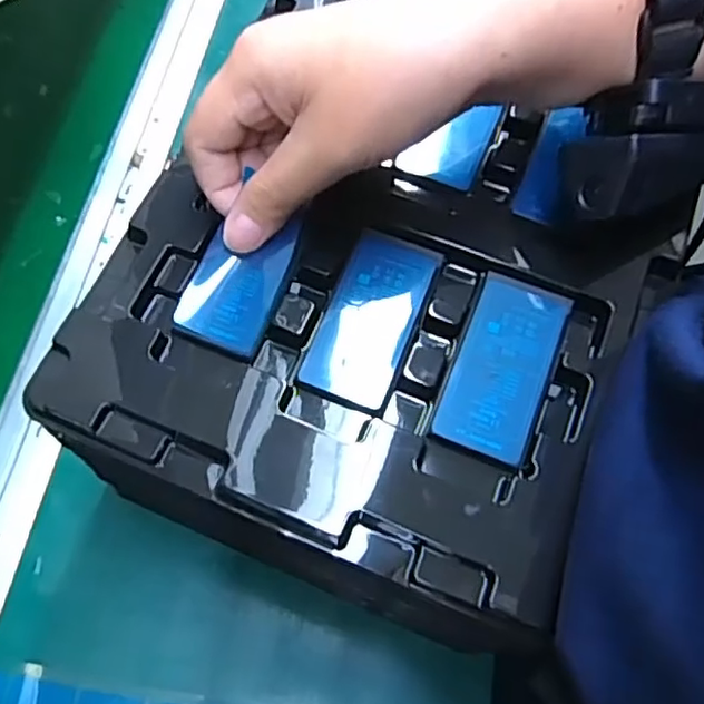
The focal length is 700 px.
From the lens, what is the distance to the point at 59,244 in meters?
0.464

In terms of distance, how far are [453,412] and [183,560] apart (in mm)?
196

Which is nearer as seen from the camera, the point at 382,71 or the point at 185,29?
the point at 382,71

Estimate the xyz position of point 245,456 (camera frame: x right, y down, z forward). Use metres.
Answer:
(-0.039, 0.037, 0.248)

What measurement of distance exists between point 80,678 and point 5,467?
0.130 meters

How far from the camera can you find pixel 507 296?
0.293 metres

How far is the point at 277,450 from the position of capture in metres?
0.253

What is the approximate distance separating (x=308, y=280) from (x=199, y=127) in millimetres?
74

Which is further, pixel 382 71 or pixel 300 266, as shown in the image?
pixel 300 266

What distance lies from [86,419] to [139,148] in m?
0.318

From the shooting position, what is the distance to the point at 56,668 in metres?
0.349

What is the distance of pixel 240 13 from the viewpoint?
564 mm

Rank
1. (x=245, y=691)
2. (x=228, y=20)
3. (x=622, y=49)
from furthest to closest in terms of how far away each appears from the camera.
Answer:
(x=228, y=20) → (x=245, y=691) → (x=622, y=49)

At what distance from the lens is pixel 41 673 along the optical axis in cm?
34.6

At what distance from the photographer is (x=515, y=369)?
27.8 centimetres

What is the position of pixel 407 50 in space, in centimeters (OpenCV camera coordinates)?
(1.8, -9.9, 23.2)

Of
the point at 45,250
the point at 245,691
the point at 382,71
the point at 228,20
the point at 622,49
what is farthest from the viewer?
the point at 228,20

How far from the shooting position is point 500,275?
0.297 meters

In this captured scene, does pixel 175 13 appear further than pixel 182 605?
Yes

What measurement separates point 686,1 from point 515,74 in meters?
0.064

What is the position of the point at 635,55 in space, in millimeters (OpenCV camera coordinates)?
(101, -107, 261)

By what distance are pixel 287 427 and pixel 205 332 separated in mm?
53

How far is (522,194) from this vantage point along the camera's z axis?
317 mm
